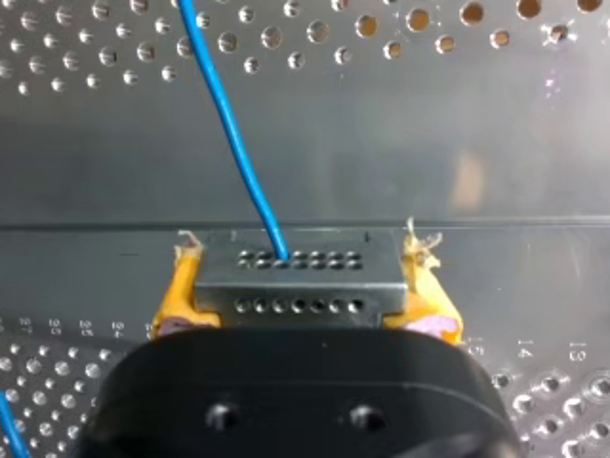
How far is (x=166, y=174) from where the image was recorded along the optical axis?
0.885 feet

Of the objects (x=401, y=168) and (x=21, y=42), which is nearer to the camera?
(x=401, y=168)

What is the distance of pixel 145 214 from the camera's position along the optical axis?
27.9cm

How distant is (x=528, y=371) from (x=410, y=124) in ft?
0.379

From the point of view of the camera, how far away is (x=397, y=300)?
112mm

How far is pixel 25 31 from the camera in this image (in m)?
0.271

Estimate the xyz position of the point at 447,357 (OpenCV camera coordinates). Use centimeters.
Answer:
(2.1, 1.9, 8.4)

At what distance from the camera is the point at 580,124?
0.703 ft

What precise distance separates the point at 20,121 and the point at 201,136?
0.099 metres

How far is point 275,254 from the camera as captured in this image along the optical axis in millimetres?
122

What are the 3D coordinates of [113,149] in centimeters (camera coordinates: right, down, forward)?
(-9.2, -3.8, 27.4)

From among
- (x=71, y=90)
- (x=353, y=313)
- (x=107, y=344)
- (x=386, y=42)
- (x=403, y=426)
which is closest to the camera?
(x=403, y=426)

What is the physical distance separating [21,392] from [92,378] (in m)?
0.054

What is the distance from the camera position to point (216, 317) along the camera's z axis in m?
0.116

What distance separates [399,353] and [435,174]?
0.530 ft

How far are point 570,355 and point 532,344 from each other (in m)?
0.015

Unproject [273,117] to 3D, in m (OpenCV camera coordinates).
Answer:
(-0.014, -0.048, 0.247)

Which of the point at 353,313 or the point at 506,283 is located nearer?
the point at 353,313

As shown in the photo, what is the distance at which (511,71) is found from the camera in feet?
0.710

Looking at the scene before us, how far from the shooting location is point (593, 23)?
205 millimetres

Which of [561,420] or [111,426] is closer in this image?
[111,426]

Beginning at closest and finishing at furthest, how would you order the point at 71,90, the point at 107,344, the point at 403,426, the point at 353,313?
the point at 403,426, the point at 353,313, the point at 71,90, the point at 107,344

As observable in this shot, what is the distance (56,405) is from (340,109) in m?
0.238
